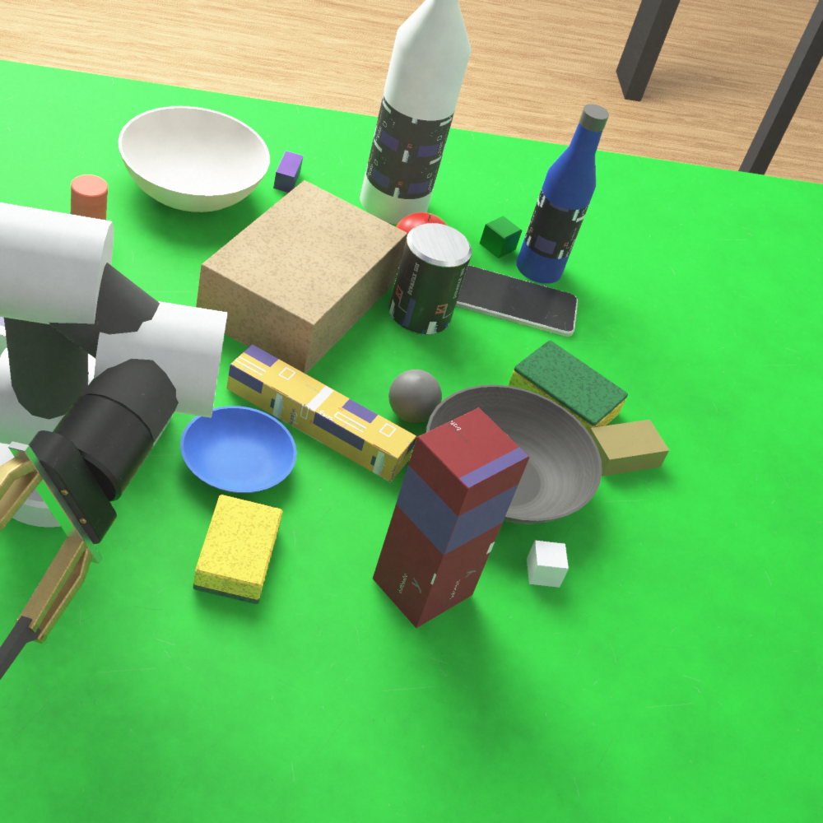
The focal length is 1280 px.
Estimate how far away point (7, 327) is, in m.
1.00
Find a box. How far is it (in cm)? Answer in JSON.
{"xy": [321, 412], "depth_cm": 129.4}
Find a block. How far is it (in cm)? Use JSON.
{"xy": [288, 171], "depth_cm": 158.8}
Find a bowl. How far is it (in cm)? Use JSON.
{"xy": [239, 449], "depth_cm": 128.0}
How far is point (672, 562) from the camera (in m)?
1.30
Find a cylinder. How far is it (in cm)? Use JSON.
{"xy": [89, 197], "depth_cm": 141.6}
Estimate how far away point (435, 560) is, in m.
1.11
